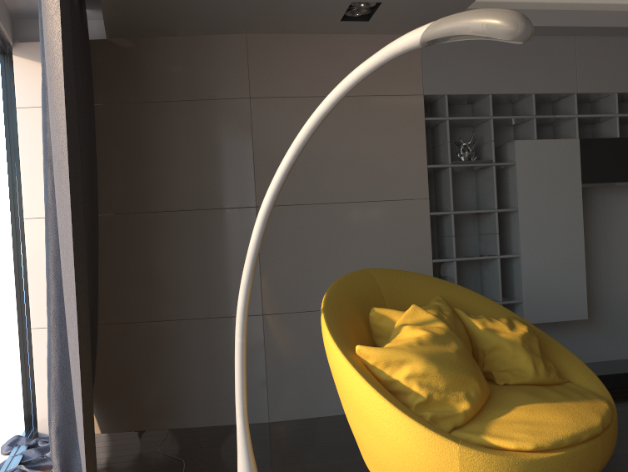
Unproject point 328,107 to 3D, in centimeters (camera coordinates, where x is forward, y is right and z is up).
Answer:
(249, 5, 43)

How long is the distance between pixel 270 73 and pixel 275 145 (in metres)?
0.46

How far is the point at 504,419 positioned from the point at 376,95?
2682 mm

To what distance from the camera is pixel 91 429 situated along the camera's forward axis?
3.01 m

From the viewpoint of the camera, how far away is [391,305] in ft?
11.5

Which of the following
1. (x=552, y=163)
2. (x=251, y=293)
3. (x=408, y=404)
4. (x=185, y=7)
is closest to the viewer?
(x=408, y=404)

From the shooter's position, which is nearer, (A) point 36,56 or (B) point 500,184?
(A) point 36,56

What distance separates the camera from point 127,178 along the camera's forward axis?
477 centimetres

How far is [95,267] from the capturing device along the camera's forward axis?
445cm

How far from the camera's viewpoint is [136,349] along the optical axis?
4.76 meters

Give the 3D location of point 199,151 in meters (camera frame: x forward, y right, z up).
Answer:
(4.76, -0.73, 0.54)

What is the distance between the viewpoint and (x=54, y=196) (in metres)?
3.13

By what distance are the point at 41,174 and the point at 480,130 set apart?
296 centimetres

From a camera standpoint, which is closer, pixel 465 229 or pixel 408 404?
pixel 408 404

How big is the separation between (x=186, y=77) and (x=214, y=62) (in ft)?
0.68

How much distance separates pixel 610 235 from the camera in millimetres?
5518

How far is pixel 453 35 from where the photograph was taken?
2.08 metres

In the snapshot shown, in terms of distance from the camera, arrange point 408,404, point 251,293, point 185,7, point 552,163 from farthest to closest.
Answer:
1. point 552,163
2. point 251,293
3. point 185,7
4. point 408,404

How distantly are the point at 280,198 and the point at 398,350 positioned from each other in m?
2.19

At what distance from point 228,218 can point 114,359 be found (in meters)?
1.15

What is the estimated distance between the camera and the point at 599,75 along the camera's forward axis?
16.8 feet

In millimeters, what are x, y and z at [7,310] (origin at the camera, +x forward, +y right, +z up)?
(4168, -1689, -414)
